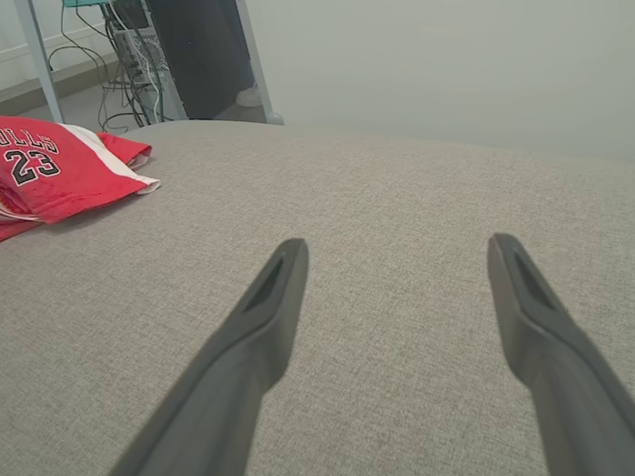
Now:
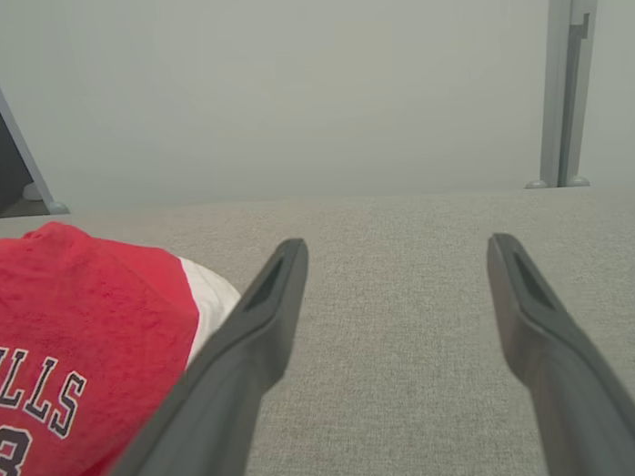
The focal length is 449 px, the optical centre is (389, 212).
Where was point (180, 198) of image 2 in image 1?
[384, 127]
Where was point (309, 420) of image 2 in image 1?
hidden
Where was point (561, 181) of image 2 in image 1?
out of view
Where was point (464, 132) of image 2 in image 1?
out of view
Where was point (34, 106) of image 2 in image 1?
[269, 17]
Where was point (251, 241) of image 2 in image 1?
[504, 195]
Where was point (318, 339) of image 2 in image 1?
[622, 344]
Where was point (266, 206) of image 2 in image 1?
[509, 155]
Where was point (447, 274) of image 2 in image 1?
out of view
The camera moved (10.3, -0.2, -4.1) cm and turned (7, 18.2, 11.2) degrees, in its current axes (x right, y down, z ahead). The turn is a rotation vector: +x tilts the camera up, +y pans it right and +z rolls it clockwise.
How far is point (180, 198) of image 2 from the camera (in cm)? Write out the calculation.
In image 1: (384, 127)
Lens distortion: small
With the camera's turn undone = (384, 127) rotated by (-7, -18.2, -11.2) degrees = (226, 197)
Shift in x = 226 - 180 = 46 px
Pixels from centre = 226 - 389 = -163 px
Depth = (focal length · move right - pixels from centre · move ahead) / shift = (449 · 10.3 - (-163) · (-4.1)) / 46 = (4624.7 - 668.3) / 46 = 3956.4 / 46 = 86.0 cm
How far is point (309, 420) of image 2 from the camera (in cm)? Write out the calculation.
In image 1: hidden, so can't triangulate
Estimated depth ≈ 23.8 cm
